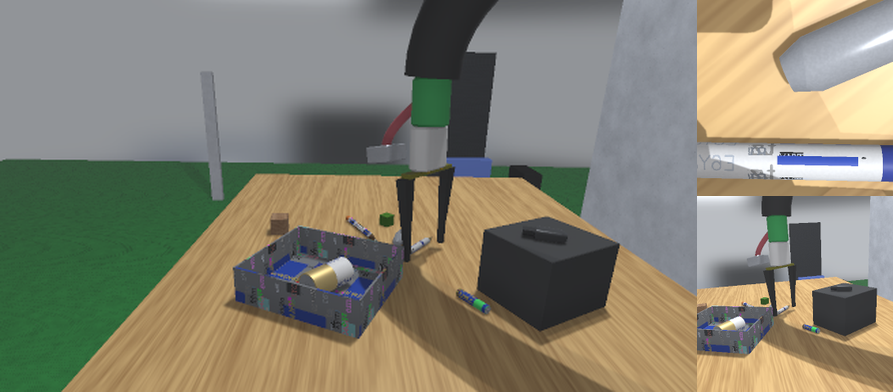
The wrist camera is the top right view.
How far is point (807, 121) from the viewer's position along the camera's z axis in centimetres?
13.4

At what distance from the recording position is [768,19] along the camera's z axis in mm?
127

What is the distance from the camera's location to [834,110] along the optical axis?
0.133m

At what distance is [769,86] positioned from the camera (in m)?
0.132

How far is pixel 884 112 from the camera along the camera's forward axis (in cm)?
13.3

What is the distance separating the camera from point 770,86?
13.2 cm

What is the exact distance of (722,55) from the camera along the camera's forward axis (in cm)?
13.0
